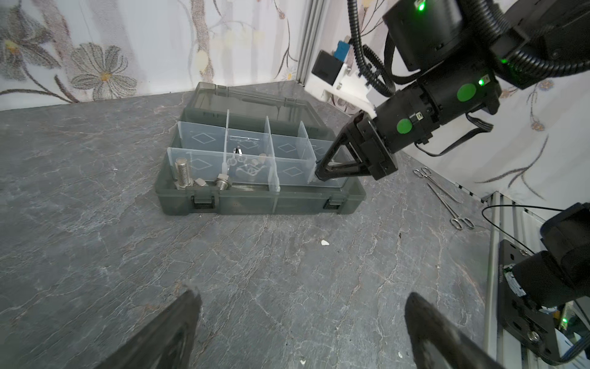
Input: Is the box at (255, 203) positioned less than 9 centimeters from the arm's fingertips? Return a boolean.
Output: false
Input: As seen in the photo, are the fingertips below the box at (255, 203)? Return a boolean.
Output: true
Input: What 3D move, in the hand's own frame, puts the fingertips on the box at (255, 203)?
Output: left by 6.2 centimeters, down by 6.5 centimeters, forward by 17.9 centimeters
